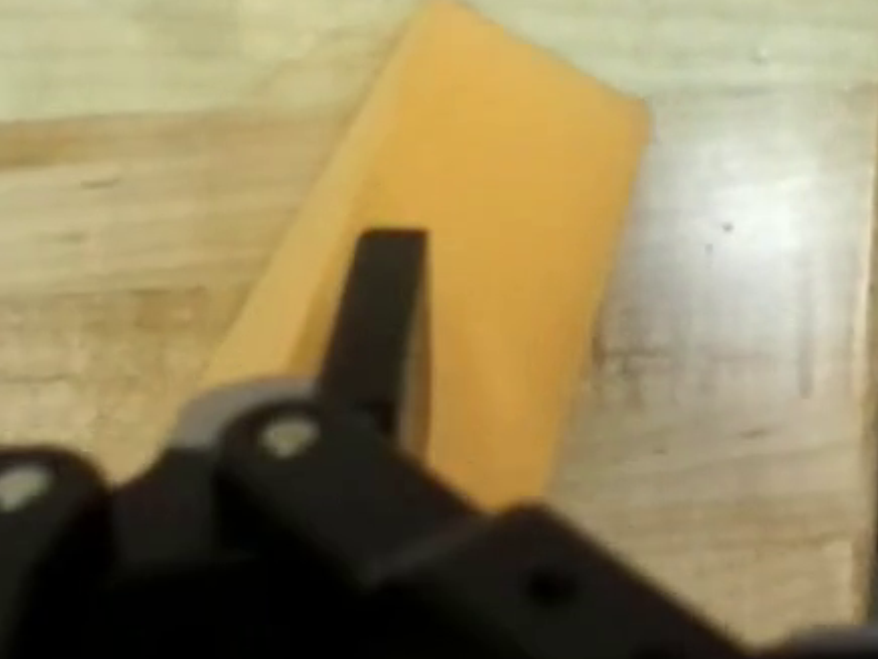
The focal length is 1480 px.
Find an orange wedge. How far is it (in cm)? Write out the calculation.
Position in the image: (504, 226)
Endpoints: (310, 188), (600, 309)
Apparent span = sqrt((600 - 310)^2 + (309 - 188)^2) = 314 px
True span: about 4.2 cm
Distance from the camera = focal length * true span / apparent span = 1480 * 4.2 / 314 = 19.8 cm
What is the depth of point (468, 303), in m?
0.187
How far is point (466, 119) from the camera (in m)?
0.202
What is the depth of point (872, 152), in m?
0.230
